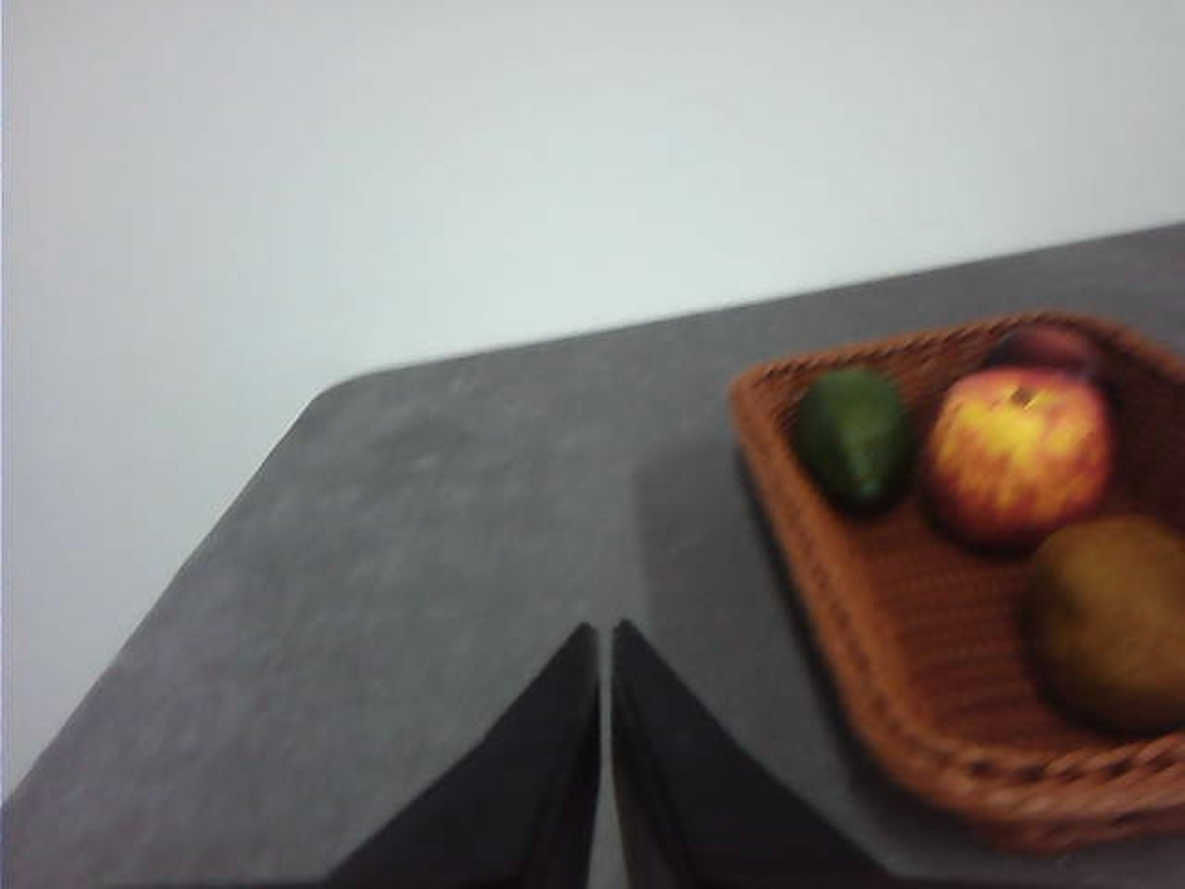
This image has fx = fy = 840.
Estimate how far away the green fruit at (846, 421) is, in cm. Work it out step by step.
Actual span ≈ 7.0 cm
Opposite edges: (821, 377), (892, 500)
Apparent span = √((892 − 821)² + (500 − 377)²) = 142 px
Depth = focal length × actual span / apparent span = 840 × 7.0 / 142 = 41.4 cm
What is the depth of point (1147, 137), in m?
0.695
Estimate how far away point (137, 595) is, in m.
0.845
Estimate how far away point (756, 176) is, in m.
0.693
